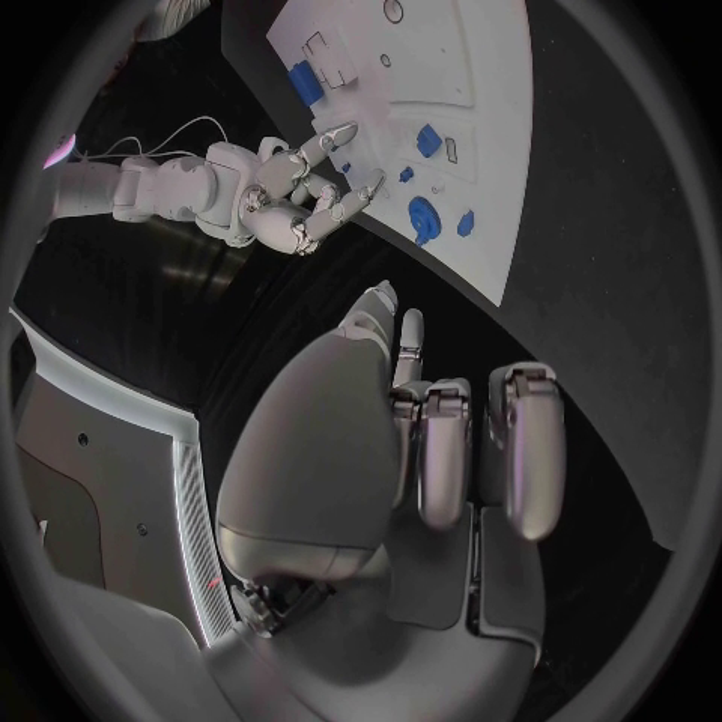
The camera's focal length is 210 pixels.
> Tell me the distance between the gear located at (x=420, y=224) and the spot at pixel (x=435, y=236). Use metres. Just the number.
0.028
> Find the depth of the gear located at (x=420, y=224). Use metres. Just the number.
0.281
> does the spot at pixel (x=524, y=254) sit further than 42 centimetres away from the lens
No
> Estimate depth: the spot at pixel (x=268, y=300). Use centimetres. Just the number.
132.0
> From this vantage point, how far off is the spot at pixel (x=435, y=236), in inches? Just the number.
11.2
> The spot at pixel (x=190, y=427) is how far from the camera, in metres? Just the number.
1.418
